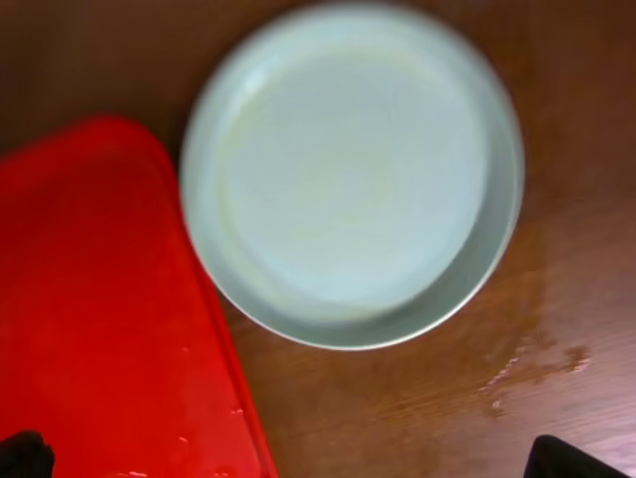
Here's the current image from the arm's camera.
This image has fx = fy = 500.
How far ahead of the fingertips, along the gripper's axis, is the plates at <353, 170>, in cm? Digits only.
22.9
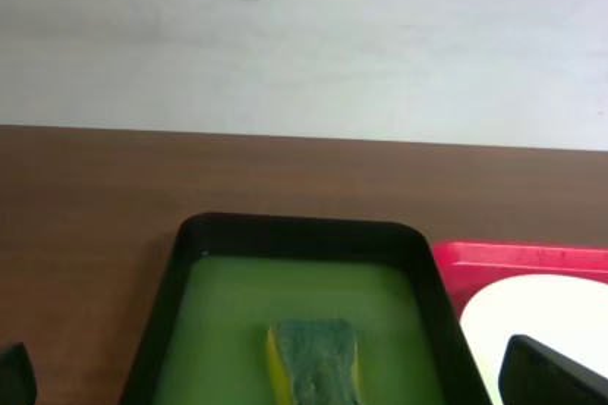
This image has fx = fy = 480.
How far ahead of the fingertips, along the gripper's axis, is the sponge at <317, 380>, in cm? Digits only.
11.8
